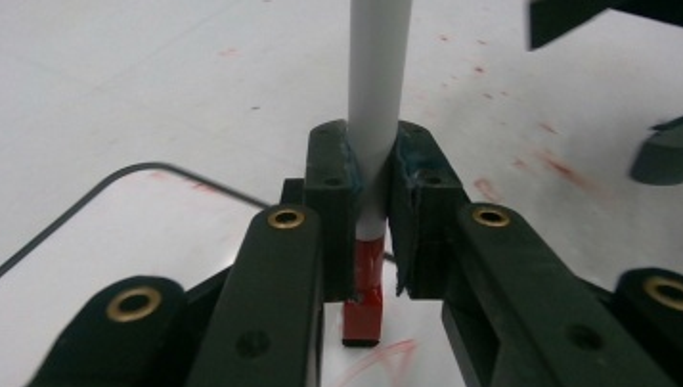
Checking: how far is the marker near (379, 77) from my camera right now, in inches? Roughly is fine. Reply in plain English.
Roughly 3 inches from the viewpoint.

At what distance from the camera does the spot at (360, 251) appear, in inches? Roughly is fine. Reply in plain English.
4 inches, roughly.

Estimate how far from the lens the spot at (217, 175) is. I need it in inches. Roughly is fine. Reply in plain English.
Close to 7 inches.

